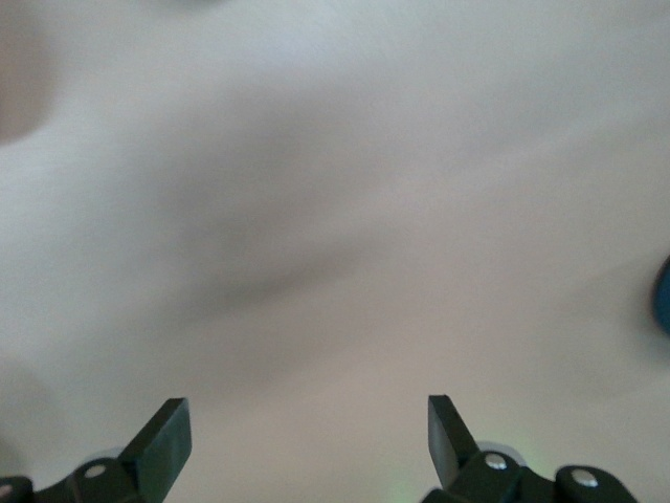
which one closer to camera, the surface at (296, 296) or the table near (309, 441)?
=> the surface at (296, 296)
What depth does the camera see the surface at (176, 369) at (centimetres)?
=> 39.2 cm
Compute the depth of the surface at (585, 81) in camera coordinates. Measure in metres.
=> 0.296 m
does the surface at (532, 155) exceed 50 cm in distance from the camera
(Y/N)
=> N
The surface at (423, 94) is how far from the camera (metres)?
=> 0.293 m
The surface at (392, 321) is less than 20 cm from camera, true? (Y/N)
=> N
